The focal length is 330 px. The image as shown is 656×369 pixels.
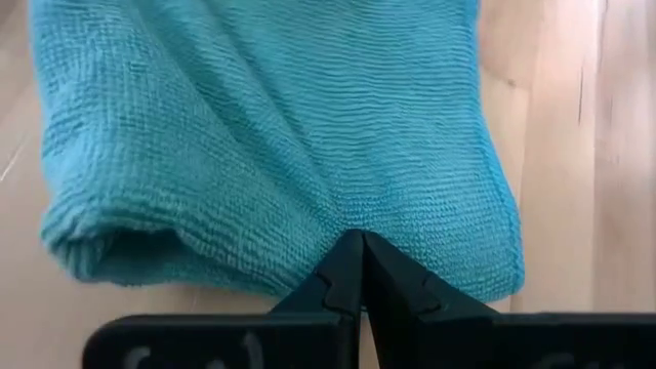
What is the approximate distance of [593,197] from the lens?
0.510 ft

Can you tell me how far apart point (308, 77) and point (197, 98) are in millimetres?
37

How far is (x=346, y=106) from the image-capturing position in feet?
0.36

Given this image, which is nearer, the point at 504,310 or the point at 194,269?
the point at 194,269

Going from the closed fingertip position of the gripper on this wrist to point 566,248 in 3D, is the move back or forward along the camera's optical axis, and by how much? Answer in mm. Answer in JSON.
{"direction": "forward", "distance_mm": 33}

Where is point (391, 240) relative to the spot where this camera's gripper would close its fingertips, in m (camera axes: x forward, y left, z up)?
(-0.006, -0.009, 0.003)

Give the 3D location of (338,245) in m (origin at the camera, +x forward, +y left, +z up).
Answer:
(0.093, -0.002, -0.016)

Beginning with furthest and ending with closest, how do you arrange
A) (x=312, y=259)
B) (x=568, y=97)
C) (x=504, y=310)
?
(x=568, y=97), (x=504, y=310), (x=312, y=259)

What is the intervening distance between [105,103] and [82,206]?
0.03 m

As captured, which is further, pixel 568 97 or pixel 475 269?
pixel 568 97

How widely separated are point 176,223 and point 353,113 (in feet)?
0.21

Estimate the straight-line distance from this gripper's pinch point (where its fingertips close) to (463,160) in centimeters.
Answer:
4.7

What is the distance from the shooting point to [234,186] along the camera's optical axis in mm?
87

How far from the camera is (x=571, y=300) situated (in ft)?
0.45

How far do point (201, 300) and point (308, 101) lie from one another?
0.220ft

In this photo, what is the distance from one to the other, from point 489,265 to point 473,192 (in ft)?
0.08

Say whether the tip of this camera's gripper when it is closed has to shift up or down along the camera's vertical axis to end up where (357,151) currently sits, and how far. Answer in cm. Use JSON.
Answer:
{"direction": "up", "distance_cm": 3.1}

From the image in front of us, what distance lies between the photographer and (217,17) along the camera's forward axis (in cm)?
10.5

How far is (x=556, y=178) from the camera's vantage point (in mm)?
148

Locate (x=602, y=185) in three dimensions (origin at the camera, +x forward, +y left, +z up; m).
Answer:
(0.159, -0.132, 0.001)

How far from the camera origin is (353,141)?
10.8 centimetres

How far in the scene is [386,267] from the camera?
0.08 meters

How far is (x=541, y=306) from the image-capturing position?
0.432 ft

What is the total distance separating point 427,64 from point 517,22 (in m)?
0.07

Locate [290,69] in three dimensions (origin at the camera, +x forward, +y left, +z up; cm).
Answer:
(10.8, 1.3, 3.8)

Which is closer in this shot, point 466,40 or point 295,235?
point 295,235

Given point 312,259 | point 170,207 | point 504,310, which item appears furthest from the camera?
point 504,310
